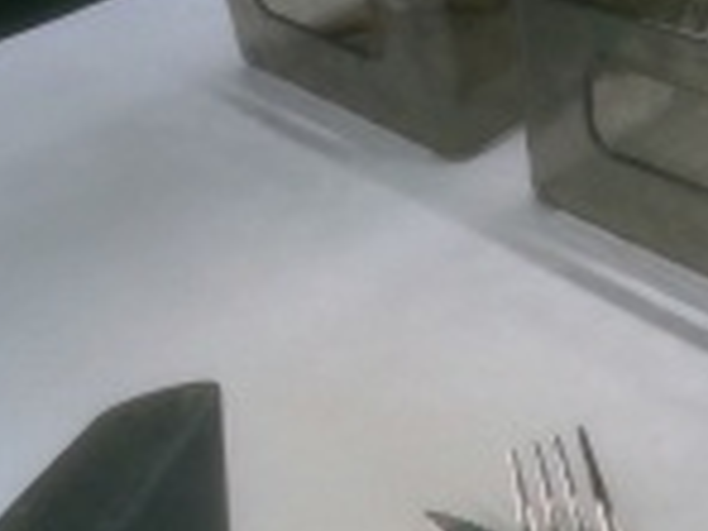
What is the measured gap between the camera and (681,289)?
0.301 metres

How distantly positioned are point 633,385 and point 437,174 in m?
0.131

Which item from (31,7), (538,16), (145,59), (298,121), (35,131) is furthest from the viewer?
(31,7)

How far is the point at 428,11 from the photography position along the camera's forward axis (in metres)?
0.352

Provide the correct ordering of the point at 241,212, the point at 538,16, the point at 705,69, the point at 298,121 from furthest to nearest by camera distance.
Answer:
1. the point at 298,121
2. the point at 241,212
3. the point at 538,16
4. the point at 705,69

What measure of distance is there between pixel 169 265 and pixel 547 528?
0.580 ft

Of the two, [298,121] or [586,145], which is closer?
[586,145]

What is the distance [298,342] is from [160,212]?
0.340 ft

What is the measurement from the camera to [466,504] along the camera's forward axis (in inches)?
9.85

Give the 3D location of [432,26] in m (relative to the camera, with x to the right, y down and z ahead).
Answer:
(0.027, -0.078, 0.354)

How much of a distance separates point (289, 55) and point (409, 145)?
7.8cm

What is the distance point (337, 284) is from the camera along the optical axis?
1.101 ft

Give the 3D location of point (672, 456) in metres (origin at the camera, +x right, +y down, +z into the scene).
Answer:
(0.079, 0.047, 0.249)

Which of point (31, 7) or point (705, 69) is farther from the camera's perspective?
point (31, 7)

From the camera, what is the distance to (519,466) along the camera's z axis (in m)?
0.256

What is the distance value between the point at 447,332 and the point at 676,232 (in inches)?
2.89

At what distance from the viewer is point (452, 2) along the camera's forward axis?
1.143 feet

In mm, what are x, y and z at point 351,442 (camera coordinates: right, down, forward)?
(0, 47, 276)

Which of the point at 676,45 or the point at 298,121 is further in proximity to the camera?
the point at 298,121

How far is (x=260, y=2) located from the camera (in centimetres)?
44.2

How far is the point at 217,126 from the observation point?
44.2cm

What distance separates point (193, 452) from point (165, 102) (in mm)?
394

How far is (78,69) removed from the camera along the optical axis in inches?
20.24
